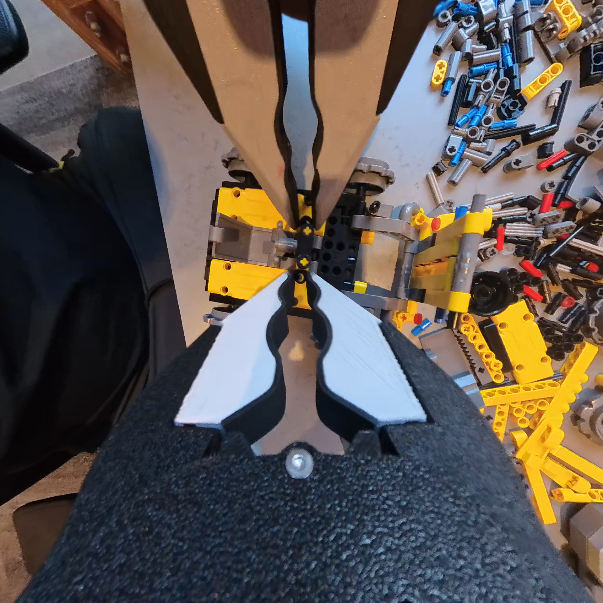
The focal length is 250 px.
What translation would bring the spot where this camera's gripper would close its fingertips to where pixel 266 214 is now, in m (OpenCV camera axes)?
(-0.022, -0.041, 0.008)

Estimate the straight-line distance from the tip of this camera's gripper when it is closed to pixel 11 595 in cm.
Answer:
225.5

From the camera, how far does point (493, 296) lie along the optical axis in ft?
0.568

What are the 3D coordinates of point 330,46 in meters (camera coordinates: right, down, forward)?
(0.009, -0.083, 0.082)

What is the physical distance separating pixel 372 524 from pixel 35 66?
167.9 cm

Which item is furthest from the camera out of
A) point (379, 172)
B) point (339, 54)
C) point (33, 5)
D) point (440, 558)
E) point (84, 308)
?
point (33, 5)

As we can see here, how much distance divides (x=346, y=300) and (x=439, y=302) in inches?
1.74

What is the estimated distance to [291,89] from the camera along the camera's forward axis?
19.2 centimetres

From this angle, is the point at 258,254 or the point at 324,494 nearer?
the point at 324,494

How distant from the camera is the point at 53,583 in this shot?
4.0 centimetres

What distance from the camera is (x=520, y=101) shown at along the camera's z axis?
6.64 inches

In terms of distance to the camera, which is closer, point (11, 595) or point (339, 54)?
point (339, 54)

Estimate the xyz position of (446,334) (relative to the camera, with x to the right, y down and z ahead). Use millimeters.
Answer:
(108, 24, 188)

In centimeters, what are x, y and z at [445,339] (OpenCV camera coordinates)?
(10.8, 2.8, 18.9)

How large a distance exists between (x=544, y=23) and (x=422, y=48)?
0.073 m

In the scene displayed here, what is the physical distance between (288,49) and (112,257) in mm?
272

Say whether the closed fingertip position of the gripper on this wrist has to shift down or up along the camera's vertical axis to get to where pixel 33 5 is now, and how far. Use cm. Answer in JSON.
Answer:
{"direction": "up", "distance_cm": 110.1}

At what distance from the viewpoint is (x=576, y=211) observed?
169 millimetres

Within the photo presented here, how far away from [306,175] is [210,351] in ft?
0.534

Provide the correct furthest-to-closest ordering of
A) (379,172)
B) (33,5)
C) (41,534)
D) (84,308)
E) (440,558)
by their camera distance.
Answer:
(33,5) > (41,534) > (84,308) > (379,172) > (440,558)

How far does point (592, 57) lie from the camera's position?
15.7cm

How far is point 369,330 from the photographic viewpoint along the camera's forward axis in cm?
9.4

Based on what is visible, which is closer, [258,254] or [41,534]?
[258,254]

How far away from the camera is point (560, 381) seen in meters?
0.178

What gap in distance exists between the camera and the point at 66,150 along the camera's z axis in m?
0.974

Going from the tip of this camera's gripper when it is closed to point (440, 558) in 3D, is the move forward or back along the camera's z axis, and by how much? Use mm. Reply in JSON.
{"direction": "back", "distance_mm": 113}

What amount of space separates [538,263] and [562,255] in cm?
1.4
